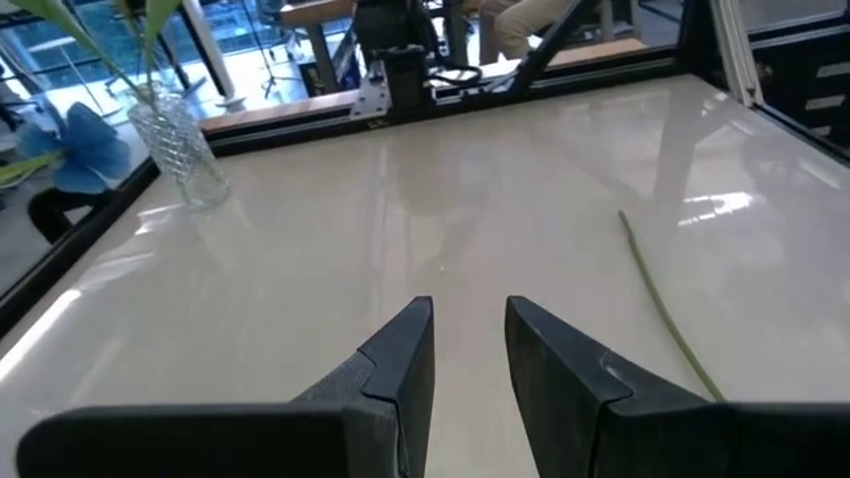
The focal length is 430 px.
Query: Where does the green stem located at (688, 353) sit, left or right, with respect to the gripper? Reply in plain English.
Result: To line up with the green stem located at (688, 353), the gripper must shift right.
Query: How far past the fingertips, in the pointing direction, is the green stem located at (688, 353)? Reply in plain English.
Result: The along-axis distance from the fingertips to the green stem located at (688, 353) works out to 4.3 in.
